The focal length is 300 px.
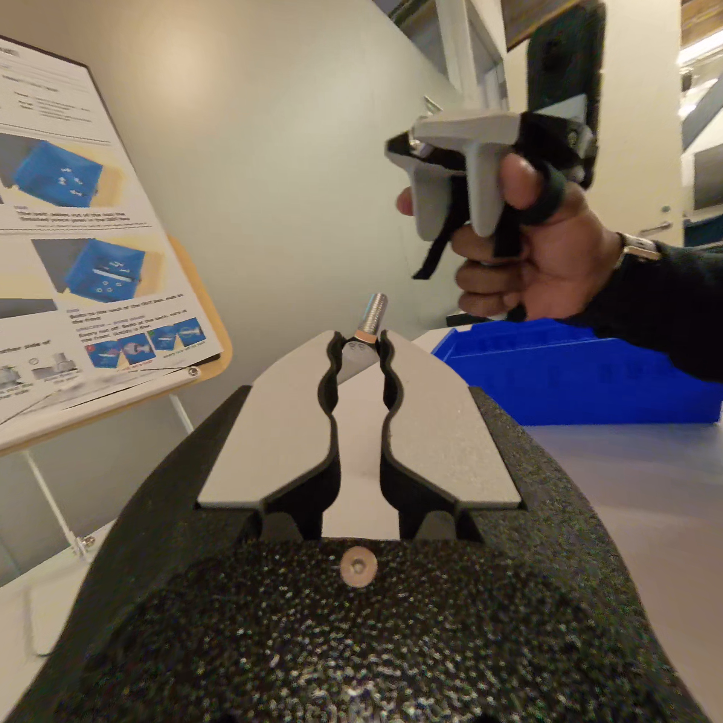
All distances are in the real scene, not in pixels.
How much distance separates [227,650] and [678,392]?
412 mm

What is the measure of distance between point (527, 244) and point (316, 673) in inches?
9.47

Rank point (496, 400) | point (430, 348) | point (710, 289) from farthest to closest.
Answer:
1. point (430, 348)
2. point (496, 400)
3. point (710, 289)

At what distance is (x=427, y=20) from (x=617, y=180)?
172.5 centimetres

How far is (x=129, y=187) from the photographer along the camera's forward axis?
0.414 metres

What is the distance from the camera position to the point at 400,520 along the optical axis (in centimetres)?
27.1

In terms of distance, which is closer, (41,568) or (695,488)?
(695,488)

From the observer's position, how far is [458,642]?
0.042 m

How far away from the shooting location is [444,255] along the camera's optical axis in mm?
1348

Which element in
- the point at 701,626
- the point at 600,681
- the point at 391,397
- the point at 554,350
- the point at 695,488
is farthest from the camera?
the point at 554,350

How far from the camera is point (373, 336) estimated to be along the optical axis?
0.132m

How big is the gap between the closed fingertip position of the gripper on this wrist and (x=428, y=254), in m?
0.132

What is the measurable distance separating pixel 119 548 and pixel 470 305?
238 mm

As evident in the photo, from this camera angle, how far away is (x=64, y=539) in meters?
0.373

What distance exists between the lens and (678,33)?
1.734 meters

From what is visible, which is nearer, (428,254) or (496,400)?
(428,254)

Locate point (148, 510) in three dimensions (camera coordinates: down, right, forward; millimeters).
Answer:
(30, -43, 61)

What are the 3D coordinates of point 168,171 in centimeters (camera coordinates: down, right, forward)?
(-30.7, -31.1, 49.0)

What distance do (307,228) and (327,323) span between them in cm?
22.8

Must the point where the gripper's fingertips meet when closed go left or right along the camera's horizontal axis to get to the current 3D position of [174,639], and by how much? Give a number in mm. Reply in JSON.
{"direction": "left", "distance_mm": 26}

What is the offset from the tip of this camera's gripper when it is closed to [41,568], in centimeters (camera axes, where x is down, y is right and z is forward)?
(23.6, -34.9, 18.8)

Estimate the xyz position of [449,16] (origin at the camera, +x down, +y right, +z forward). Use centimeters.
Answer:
(-188.5, 48.3, 165.9)

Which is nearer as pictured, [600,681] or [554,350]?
[600,681]

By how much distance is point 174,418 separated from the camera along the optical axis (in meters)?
0.471

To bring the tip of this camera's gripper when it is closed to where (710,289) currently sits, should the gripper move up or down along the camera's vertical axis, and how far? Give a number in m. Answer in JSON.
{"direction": "up", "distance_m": 0.039}

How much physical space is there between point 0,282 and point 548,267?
51.1 cm

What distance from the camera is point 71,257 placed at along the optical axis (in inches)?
14.02
